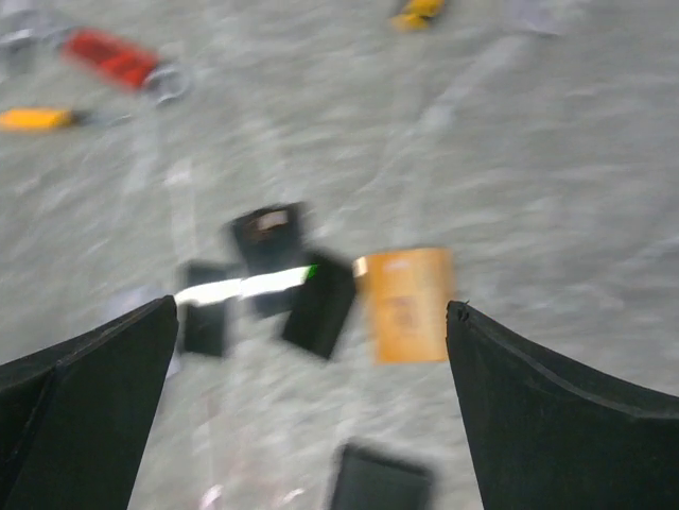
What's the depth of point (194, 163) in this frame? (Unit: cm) 41.3 cm.
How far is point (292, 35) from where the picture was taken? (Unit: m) 0.391 m.
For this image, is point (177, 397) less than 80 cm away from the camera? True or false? True.
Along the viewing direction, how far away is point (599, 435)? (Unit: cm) 6.6 cm.
